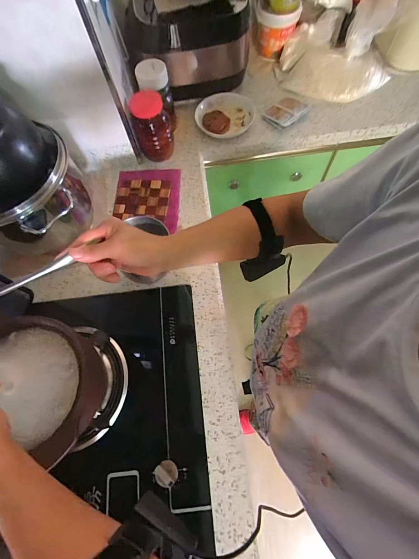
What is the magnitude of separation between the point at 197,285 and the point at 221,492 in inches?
15.57

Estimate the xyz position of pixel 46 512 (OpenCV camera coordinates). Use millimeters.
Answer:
(-134, 192, 232)

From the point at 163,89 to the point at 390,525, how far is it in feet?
2.796

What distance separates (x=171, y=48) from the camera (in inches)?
28.43

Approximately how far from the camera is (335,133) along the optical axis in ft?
2.578

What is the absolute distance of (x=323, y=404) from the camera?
0.840 feet

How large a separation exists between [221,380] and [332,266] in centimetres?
36.4

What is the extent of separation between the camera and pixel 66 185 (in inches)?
24.49

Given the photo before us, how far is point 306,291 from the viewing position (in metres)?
0.322

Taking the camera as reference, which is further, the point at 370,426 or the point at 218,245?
the point at 218,245

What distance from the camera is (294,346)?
0.315 metres

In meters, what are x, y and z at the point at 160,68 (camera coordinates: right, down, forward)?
(-0.118, -0.512, 0.681)

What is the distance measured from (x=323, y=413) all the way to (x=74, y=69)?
70.7cm

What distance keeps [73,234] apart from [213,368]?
17.82 inches

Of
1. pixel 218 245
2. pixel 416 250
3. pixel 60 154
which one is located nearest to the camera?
pixel 416 250

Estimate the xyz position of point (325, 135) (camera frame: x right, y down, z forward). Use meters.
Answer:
(0.327, -0.403, 0.788)

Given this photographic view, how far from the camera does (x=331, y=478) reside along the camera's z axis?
21.7 centimetres

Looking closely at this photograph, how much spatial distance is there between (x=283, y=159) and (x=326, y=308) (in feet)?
2.368

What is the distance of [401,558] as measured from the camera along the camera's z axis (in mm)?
155

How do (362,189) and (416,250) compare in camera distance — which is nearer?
(416,250)

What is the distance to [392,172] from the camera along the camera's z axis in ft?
0.799

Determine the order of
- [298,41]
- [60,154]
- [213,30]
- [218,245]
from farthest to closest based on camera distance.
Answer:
[298,41] > [213,30] > [60,154] > [218,245]

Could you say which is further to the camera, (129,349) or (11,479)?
(129,349)
